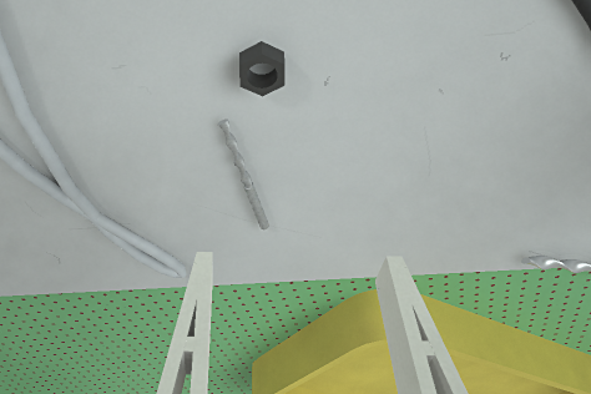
how much distance between gripper fingers and the tray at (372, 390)
a. 0.081 meters b. 0.333 meters c. 0.675 meters d. 0.165 meters
Answer: b
Please estimate how far the drill bit at (245, 175) lies ahead of the gripper tips along its pointing axis.
a. 0.022 meters b. 0.040 meters c. 0.074 meters d. 0.012 meters
Answer: c
how much to nudge the hand left or right for the nut
Report lengths in meters.
Answer: 0.007 meters left.
Is the spot at (540, 92) or the spot at (534, 333) nearer my end effector?
a. the spot at (534, 333) b. the spot at (540, 92)
Answer: b
How far must I translate sideways so my jaws align with the drill bit at (245, 175)? Report lengths in meters.
Answer: 0.013 meters left.
